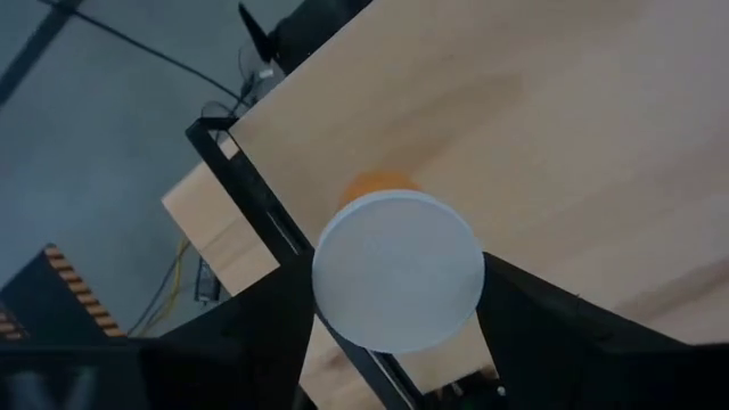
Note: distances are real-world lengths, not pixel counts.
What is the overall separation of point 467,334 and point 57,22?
1820 mm

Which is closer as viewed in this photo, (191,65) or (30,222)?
(191,65)

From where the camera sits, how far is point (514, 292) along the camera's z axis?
0.271ft

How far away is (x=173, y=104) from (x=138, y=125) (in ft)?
0.61

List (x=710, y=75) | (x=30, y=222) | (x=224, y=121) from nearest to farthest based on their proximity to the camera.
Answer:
1. (x=710, y=75)
2. (x=224, y=121)
3. (x=30, y=222)

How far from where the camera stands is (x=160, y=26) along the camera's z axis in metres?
1.26

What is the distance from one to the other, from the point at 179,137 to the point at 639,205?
145.3 centimetres

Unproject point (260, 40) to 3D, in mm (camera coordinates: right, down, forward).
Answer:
(-191, -302, 658)

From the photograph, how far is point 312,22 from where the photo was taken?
0.67 m

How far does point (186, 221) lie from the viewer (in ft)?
1.33

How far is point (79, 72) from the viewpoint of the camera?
4.524 ft

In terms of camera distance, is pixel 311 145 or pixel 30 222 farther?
pixel 30 222

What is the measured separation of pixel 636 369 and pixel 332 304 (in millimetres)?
67

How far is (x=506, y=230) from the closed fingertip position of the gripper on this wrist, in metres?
0.10

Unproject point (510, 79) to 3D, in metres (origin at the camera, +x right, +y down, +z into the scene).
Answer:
(0.068, -0.061, 0.172)

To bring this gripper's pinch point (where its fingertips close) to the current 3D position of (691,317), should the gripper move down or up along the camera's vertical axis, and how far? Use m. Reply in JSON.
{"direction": "down", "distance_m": 0.075}

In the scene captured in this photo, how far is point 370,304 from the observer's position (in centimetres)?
9.8

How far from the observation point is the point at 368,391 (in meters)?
0.41

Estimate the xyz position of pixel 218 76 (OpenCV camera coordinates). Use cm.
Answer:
(-50.8, -45.0, 125.4)

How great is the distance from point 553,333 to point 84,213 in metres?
1.92

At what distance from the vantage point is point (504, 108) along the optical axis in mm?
176

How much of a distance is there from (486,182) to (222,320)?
0.500 ft

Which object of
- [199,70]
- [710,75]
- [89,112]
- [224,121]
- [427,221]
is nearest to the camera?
[427,221]

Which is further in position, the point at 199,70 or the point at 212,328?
the point at 199,70

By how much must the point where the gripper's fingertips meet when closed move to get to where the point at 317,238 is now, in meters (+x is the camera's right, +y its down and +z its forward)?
(-0.039, -0.002, 0.104)

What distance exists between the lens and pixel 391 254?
96mm

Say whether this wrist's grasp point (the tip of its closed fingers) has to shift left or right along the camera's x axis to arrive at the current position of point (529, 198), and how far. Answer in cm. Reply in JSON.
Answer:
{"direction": "right", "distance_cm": 7.1}
